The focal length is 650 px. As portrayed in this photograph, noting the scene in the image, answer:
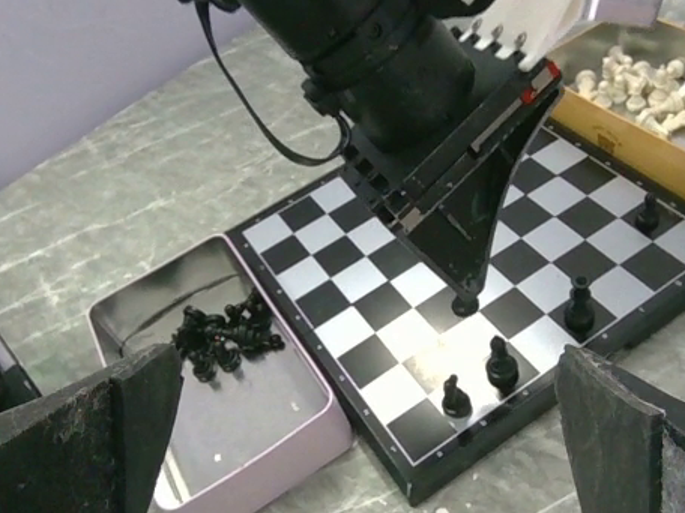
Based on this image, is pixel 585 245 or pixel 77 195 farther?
pixel 77 195

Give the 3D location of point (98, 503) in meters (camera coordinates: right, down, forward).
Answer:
(-0.041, 0.041, 0.110)

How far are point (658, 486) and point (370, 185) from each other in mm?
220

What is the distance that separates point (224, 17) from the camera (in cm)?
82.0

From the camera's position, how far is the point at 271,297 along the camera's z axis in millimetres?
490

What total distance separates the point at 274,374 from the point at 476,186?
220 millimetres

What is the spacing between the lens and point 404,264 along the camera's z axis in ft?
1.558

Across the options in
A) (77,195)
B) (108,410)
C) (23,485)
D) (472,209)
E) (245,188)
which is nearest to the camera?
(23,485)

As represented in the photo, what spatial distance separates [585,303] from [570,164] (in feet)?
0.481

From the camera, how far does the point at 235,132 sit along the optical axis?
676mm

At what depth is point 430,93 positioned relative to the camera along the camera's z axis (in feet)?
0.874

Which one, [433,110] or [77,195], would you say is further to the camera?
[77,195]

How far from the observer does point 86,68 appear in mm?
742

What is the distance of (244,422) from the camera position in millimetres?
438

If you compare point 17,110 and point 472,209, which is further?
point 17,110

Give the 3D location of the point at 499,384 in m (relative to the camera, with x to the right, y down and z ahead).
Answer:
(0.096, 0.078, 0.387)

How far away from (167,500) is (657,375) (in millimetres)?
300

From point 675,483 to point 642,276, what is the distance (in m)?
0.363

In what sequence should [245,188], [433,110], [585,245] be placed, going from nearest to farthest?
[433,110] < [585,245] < [245,188]

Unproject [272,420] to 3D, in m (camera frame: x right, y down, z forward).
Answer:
(-0.046, 0.109, 0.433)

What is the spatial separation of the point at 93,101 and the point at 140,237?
24.5 centimetres

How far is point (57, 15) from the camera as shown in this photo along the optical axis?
27.59 inches

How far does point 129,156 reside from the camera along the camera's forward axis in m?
0.697
